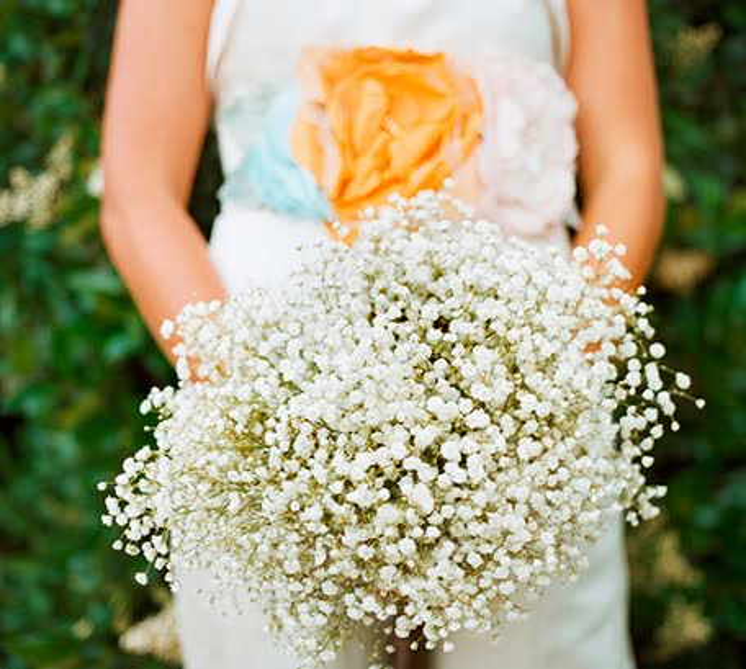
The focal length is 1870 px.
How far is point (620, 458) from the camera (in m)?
1.14
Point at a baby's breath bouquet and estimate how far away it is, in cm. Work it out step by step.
Location: (401, 429)
Edge pixels: (107, 522), (661, 345)
Size in pixels = sqrt((661 - 107)**2 + (522 - 345)**2) = 582 px
Actual size ~ 33.6 cm
Distance from the camera = focal length * actual size / size in pixels = 1870 * 33.6 / 582 = 108.0 cm
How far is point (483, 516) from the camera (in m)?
1.06
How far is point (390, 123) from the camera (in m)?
1.24
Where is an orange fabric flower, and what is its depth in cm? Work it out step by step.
Location: (381, 123)
Edge pixels: (292, 134), (481, 110)
Size in pixels = sqrt((481 - 292)**2 + (134 - 110)**2) = 191 px
Actual size ~ 12.8 cm
Distance from the camera = focal length * actual size / size in pixels = 1870 * 12.8 / 191 = 125.3 cm
